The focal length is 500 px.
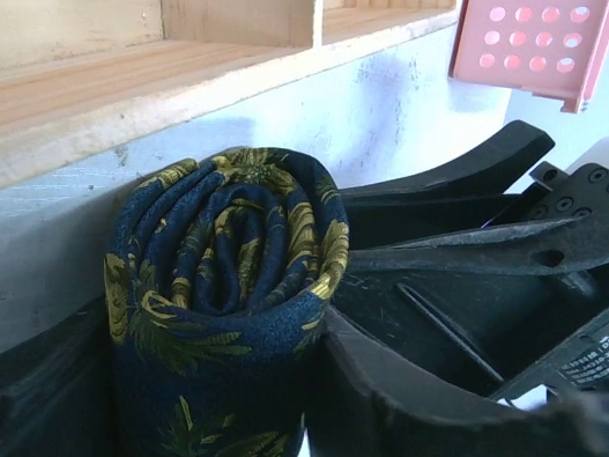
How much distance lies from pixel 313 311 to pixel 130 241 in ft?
0.146

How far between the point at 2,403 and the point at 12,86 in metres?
0.058

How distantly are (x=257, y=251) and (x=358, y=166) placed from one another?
0.174m

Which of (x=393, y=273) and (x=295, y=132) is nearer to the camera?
(x=393, y=273)

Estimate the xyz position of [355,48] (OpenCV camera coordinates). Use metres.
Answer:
(0.013, -0.047, 0.134)

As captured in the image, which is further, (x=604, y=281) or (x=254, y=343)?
(x=604, y=281)

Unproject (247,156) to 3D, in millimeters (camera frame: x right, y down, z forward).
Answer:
(-17, -21, 149)

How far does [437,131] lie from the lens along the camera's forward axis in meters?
0.404

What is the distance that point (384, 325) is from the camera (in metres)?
0.177

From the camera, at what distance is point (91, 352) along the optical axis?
9.5 cm

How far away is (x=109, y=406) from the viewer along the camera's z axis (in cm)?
10.8

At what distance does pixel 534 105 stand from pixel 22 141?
69.3 centimetres

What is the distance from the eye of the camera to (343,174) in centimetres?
27.0

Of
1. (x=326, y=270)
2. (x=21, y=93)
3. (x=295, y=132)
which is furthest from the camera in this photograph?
(x=295, y=132)

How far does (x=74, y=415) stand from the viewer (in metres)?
0.084

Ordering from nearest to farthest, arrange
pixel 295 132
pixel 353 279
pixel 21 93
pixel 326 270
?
pixel 21 93, pixel 326 270, pixel 353 279, pixel 295 132

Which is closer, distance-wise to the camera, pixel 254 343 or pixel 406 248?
pixel 254 343

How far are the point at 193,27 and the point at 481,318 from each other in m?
0.133

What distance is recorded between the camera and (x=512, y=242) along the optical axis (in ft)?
0.583

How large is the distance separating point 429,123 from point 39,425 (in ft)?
1.148

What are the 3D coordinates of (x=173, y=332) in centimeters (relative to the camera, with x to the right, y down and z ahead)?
(-2.3, 1.8, 8.6)

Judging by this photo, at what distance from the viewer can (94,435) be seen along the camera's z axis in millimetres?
96

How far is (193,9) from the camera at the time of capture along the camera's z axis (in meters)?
0.127
